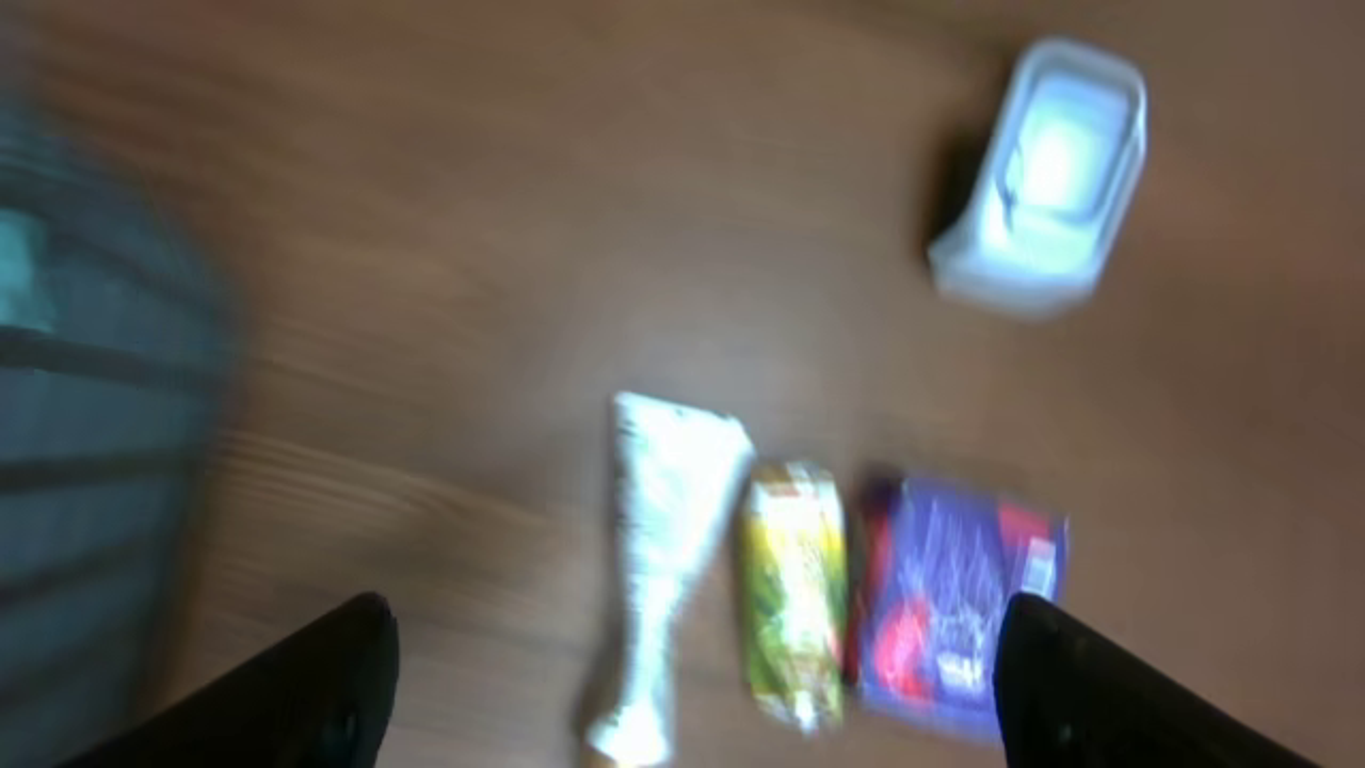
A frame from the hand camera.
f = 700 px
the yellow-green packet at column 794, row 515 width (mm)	56
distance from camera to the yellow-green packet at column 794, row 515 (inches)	15
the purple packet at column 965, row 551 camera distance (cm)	39
